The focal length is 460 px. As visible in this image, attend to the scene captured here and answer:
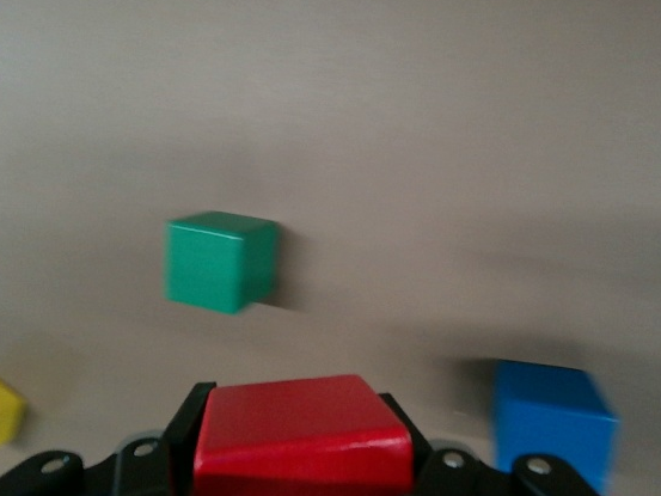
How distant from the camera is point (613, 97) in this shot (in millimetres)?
233

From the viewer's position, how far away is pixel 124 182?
12.93 inches

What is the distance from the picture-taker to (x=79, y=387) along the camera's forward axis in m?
0.379

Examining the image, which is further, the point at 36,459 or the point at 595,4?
the point at 595,4

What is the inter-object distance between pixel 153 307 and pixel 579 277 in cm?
28.3

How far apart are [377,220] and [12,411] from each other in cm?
35.5

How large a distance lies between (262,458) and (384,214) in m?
0.190

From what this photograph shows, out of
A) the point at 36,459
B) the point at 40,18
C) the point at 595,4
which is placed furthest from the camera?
the point at 40,18

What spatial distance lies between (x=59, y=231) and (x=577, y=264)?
0.361 meters

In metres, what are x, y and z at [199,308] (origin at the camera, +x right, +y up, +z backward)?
(-0.094, -0.043, -0.330)

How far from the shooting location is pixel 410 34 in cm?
25.5

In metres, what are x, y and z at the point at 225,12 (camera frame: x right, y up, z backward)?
(-0.065, 0.146, -0.283)

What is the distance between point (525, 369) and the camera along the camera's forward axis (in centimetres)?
26.3

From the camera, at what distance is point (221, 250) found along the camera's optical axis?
0.256m

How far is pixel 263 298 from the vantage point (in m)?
0.313

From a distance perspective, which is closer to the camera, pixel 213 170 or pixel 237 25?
pixel 237 25

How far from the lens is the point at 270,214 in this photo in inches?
11.79

